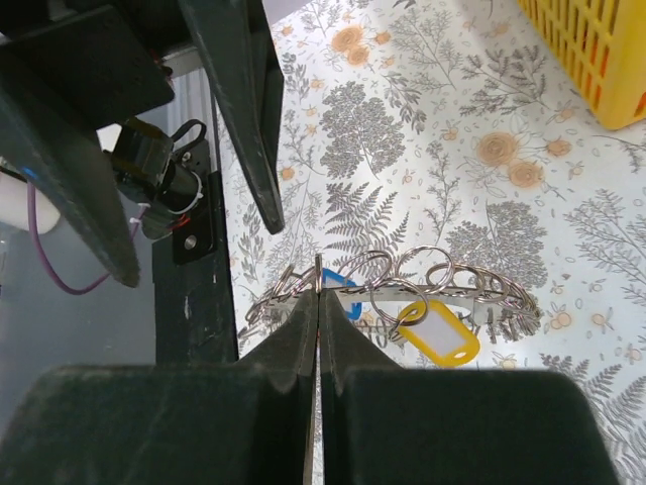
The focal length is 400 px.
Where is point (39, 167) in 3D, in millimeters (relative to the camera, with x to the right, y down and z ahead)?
(-91, -25, 125)

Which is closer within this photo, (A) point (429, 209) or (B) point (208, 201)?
(A) point (429, 209)

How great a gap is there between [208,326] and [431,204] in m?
0.300

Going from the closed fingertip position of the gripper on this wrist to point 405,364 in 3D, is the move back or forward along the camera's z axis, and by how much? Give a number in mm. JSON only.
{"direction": "forward", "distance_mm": 222}

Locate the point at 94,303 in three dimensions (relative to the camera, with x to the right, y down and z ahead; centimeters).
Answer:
(-34.7, 8.6, 59.6)

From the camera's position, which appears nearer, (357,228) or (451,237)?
(451,237)

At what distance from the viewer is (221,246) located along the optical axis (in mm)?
524

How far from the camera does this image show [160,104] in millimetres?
178

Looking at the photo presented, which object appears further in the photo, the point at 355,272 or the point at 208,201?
the point at 208,201

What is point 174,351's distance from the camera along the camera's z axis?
495 millimetres

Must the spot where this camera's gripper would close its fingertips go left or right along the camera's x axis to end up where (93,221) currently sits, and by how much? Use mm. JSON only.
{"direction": "left", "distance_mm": 78}

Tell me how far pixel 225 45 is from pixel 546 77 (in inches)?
15.86

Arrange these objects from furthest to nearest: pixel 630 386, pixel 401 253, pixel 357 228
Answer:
pixel 357 228 > pixel 401 253 > pixel 630 386

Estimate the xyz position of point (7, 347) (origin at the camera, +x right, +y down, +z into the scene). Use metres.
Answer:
(-0.528, 0.167, 0.655)

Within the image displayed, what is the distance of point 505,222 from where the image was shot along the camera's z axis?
37.5 centimetres

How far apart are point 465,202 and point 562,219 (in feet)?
0.286

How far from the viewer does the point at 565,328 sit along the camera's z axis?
32.6 cm

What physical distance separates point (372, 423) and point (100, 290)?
2.187 feet

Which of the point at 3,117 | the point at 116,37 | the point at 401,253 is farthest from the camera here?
the point at 401,253

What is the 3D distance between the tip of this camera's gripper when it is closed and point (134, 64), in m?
0.118

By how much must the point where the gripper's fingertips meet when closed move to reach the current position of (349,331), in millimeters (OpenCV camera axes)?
(8, 2, -49)

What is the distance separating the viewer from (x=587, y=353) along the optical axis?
1.029ft

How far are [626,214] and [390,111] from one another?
0.265 m

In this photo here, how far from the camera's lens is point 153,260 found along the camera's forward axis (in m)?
0.568

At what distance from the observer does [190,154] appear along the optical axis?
602 millimetres

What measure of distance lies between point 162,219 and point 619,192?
0.554 metres

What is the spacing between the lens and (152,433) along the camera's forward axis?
3.0 cm
